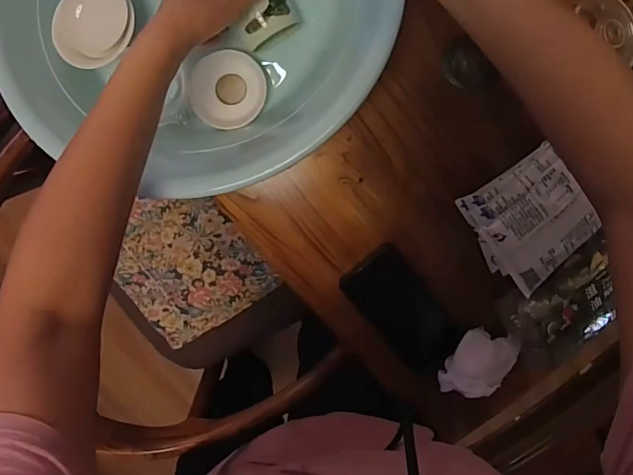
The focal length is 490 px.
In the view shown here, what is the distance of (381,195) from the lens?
1.780ft

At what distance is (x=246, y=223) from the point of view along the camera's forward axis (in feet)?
1.823

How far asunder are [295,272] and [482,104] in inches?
11.18

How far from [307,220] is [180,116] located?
18.5 centimetres

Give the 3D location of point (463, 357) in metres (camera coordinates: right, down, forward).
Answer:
(0.182, 0.149, 0.573)

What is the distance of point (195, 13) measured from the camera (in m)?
0.338

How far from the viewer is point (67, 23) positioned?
42.0 centimetres

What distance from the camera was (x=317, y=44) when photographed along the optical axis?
1.551 feet

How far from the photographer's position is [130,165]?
0.327 metres

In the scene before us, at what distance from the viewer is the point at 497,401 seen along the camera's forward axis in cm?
58.0

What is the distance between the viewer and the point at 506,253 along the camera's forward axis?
0.479 meters

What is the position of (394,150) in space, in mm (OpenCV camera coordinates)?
(87, -94, 528)

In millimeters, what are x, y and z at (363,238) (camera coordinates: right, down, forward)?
(54, 2, 560)

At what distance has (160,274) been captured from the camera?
889 millimetres
